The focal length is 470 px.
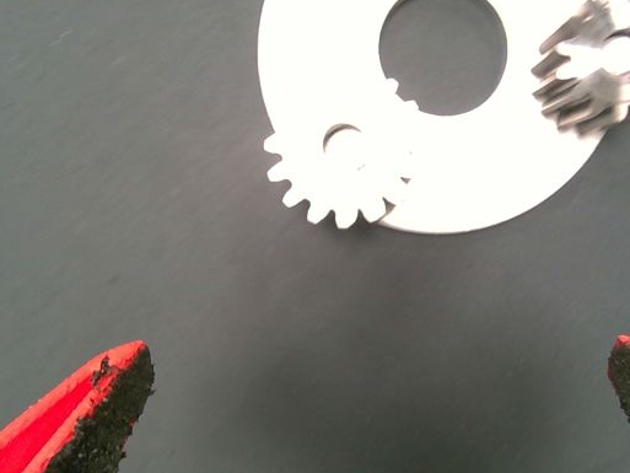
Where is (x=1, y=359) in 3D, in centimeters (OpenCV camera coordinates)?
(-13.2, 5.2, 20.5)

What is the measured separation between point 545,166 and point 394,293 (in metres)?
0.077

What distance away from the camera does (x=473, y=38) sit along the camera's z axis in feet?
0.589

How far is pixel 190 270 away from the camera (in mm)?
196

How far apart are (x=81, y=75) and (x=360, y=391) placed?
17.1cm

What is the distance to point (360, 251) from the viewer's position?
18.9 cm

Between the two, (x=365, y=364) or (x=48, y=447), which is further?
(x=365, y=364)

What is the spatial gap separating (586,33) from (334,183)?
0.094 m

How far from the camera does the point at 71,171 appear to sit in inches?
7.77

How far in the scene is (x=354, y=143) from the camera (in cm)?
16.2

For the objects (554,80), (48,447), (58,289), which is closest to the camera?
(48,447)

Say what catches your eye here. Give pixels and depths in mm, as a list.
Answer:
- larger gear (343, 172): 156 mm
- paler gear (613, 58): 145 mm
- round steel plate (496, 167): 178 mm

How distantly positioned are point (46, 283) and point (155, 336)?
0.051 meters

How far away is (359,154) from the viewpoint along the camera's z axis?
159 mm

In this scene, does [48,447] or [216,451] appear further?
[216,451]

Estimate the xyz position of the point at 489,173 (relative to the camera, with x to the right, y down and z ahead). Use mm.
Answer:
(67, -24, 178)

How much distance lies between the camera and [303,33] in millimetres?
179

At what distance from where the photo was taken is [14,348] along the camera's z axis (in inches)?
8.04
